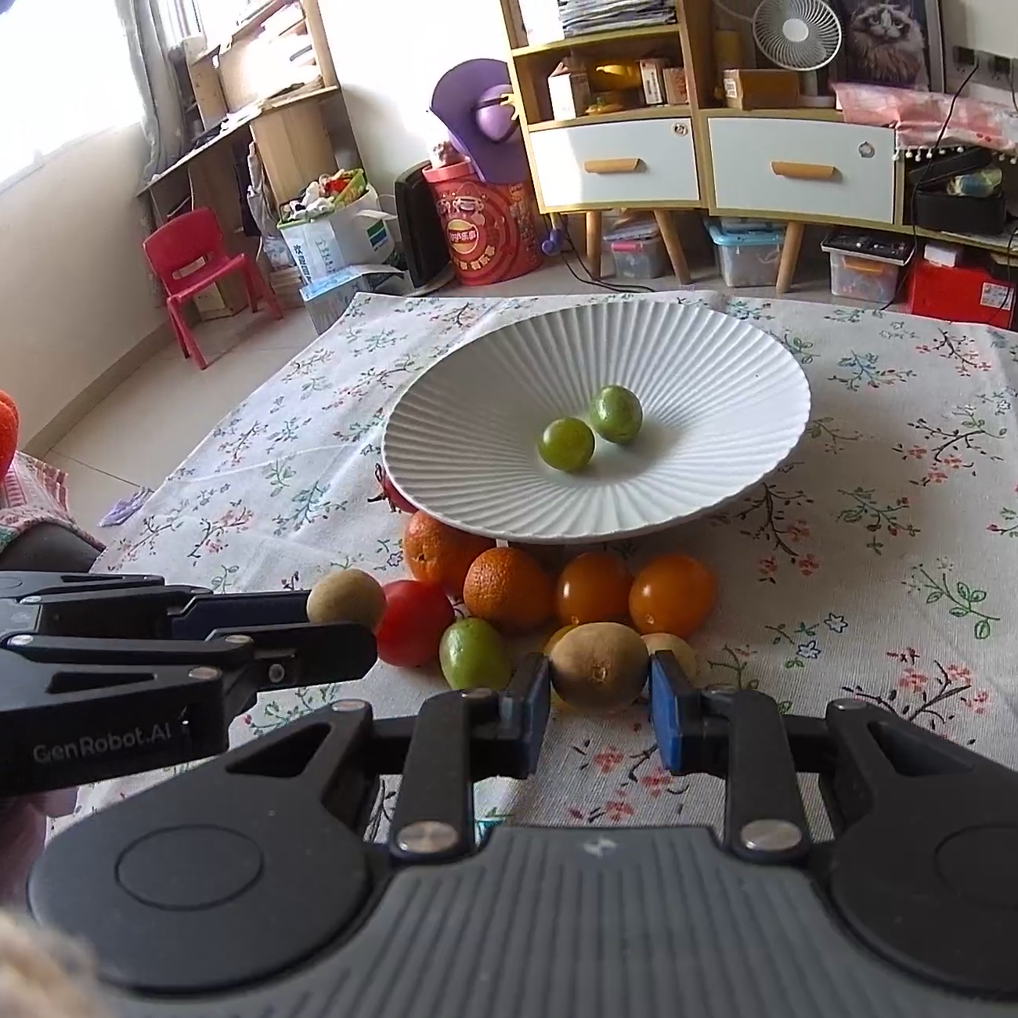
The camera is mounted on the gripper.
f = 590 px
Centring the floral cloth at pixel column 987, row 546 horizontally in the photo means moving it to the left.
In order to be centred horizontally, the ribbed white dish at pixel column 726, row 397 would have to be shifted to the left.
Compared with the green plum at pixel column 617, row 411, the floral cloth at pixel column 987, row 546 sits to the right in the photo.
